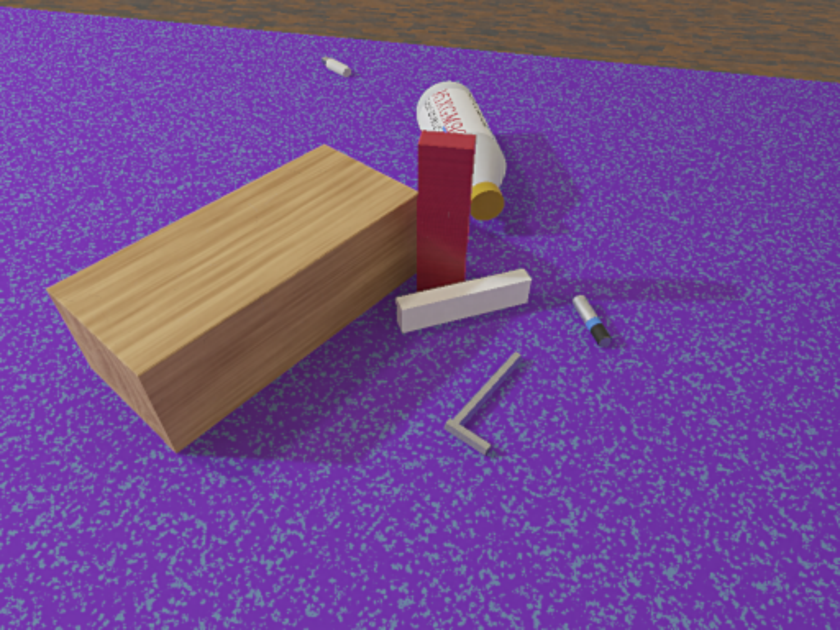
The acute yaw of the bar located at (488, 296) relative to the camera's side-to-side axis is 19 deg.
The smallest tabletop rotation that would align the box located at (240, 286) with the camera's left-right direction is 49 deg.
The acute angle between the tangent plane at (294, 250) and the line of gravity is 90 deg.
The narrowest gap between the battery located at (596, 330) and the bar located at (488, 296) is 3.3 cm.
